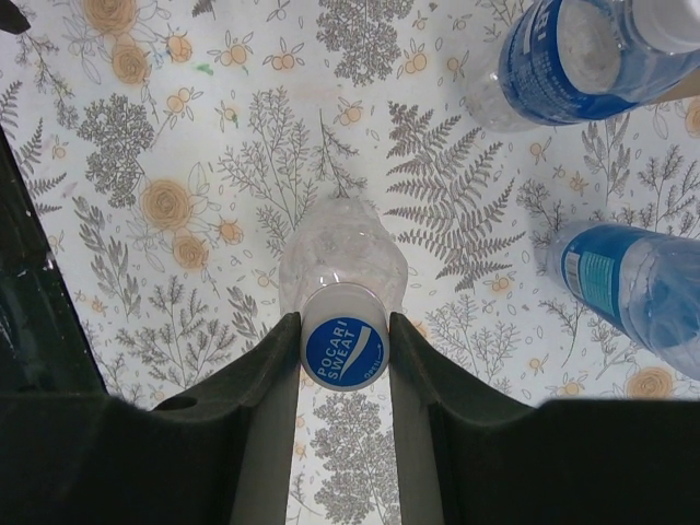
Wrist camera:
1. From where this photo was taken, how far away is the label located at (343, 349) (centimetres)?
13.6
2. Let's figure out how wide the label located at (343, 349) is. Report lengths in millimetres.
25
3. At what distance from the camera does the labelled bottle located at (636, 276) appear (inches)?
8.8
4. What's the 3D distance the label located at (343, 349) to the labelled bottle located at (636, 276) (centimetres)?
17.8
